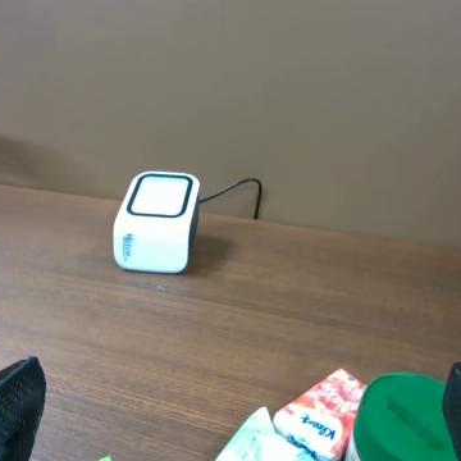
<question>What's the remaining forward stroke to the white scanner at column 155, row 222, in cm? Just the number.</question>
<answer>36</answer>
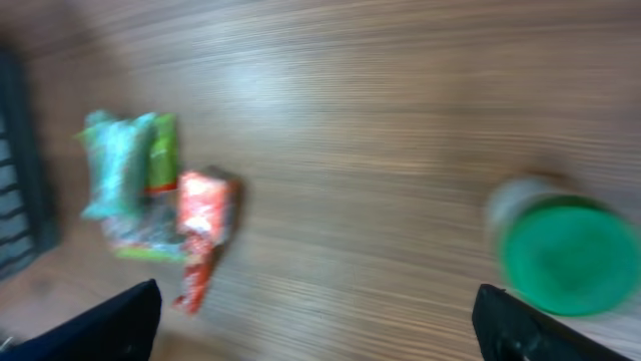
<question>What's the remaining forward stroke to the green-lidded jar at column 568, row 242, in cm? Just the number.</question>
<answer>5</answer>
